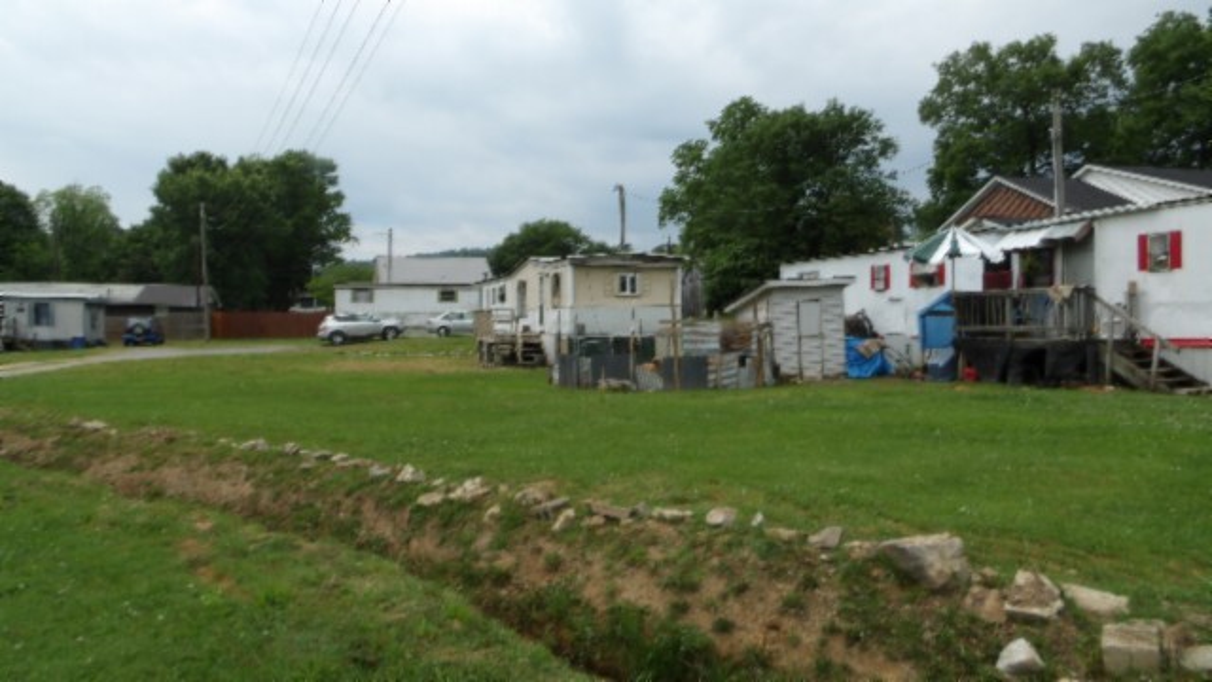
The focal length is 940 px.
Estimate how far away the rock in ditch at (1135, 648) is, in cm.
502.0
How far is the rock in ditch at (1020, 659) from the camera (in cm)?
519.1
